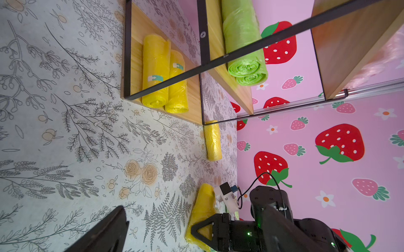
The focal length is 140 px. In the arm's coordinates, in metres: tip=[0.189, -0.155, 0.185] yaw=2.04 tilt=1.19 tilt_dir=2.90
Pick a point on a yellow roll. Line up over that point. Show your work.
Yellow roll: at (201, 209)
Going straight down, the gripper lands at: (81, 195)
Error right in the image ≈ 0.266 m
Error up in the image ≈ -0.051 m
Image right, in the arm's axes = (cos(yaw), sin(yaw)) = (cos(2.04), sin(2.04)) = (-0.452, 0.892)
Image up, in the arm's axes = (-sin(yaw), cos(yaw)) = (-0.892, -0.452)
Move = error right × image right + error up × image up = 0.266 × (-0.452, 0.892) + (-0.051) × (-0.892, -0.452) = (-0.075, 0.260) m
Target = tip + move = (0.189, -0.155) + (-0.075, 0.260) = (0.114, 0.105) m
Length of the move = √((-0.075)² + 0.260²) = 0.271 m
Already lined up (within 0.02 m)? 0.271 ≥ 0.02, so no
